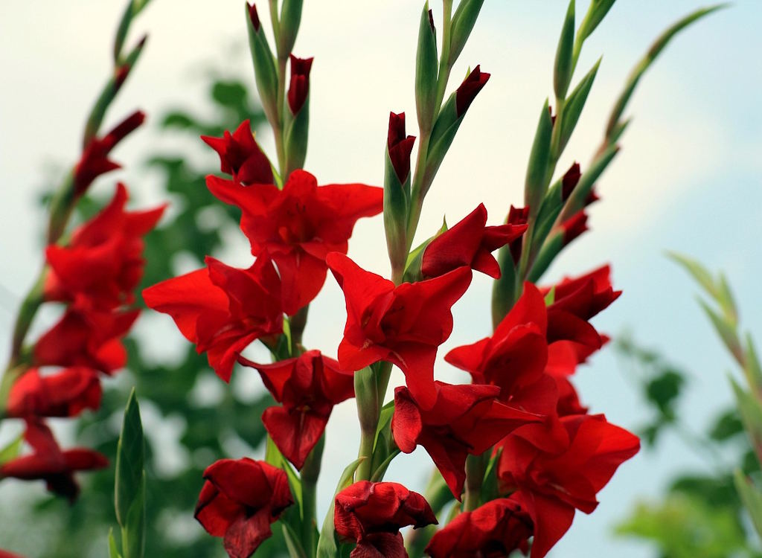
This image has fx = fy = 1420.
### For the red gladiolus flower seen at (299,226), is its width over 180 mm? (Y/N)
N

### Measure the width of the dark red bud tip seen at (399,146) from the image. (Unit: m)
0.012

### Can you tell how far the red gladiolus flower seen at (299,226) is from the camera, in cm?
63.4

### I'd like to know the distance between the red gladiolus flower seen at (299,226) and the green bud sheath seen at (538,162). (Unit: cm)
11.2

